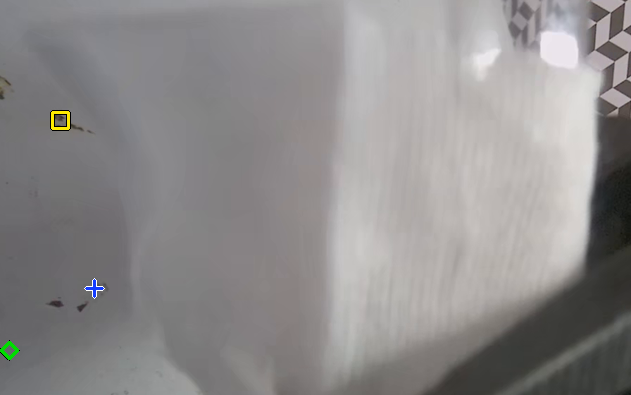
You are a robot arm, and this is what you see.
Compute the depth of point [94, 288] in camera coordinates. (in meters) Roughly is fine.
0.21m
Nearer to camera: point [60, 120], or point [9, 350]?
point [9, 350]
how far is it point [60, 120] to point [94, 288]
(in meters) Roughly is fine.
0.06m
